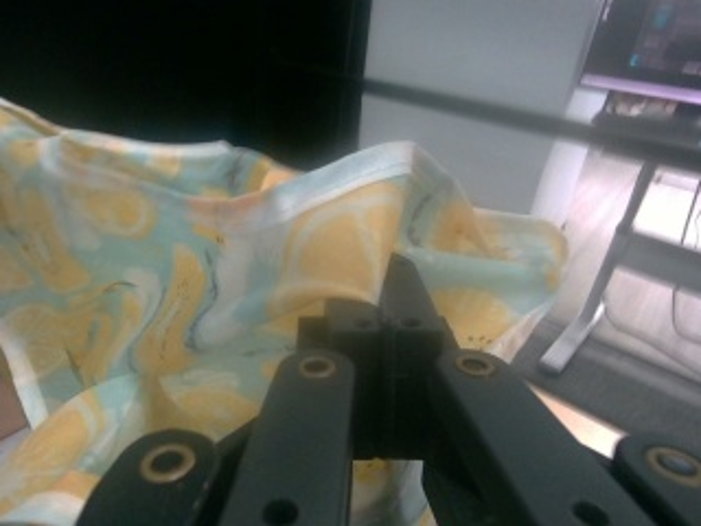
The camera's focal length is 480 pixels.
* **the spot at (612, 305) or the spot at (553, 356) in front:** spot at (553, 356)
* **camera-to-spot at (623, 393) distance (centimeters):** 148
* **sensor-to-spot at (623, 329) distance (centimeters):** 176
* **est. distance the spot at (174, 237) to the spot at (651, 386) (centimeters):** 174
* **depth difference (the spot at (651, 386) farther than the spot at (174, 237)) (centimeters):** 137
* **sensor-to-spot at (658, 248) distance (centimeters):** 147
